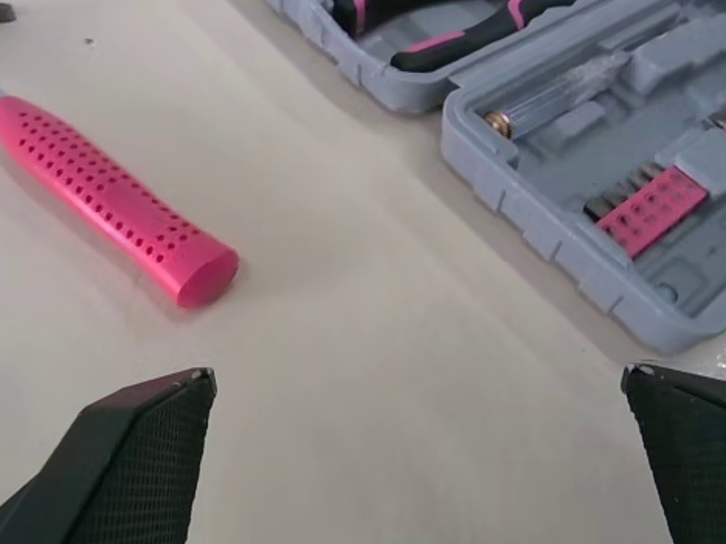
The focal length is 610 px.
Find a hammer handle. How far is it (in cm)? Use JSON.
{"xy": [183, 258], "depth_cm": 18.1}
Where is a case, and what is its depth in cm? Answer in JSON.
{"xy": [697, 37], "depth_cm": 25.2}
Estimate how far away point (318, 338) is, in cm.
18.6
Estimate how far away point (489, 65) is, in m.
0.229
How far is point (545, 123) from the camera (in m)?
0.225
